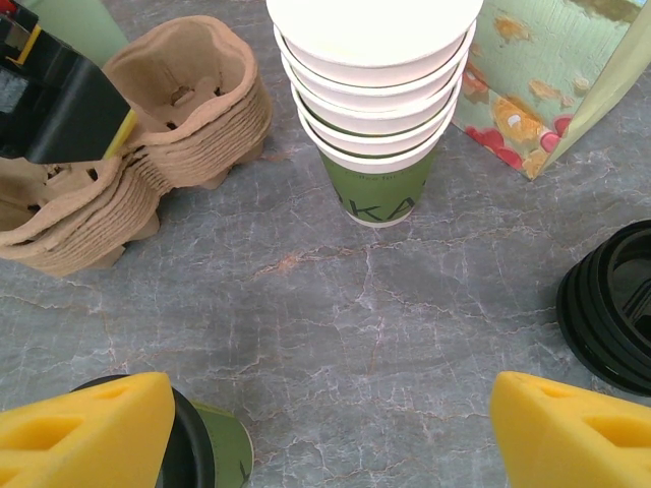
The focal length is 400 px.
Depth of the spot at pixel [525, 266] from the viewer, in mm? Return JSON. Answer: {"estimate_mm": 282}
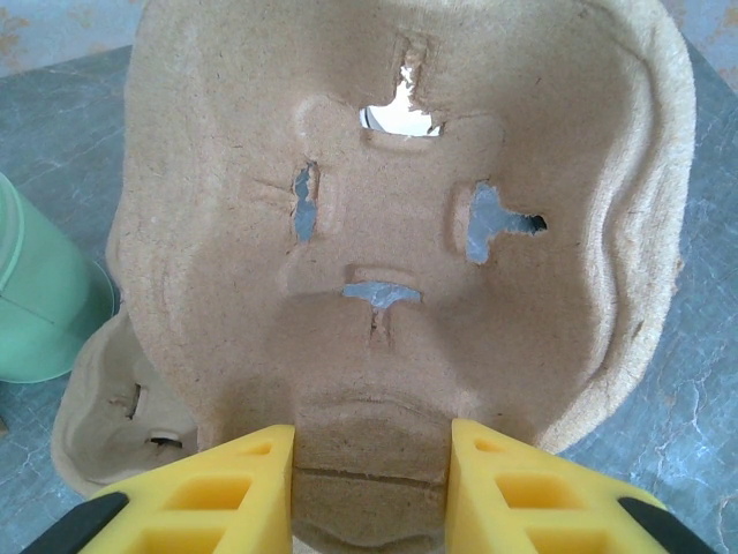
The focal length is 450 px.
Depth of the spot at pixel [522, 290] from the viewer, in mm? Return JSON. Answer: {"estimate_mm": 103}
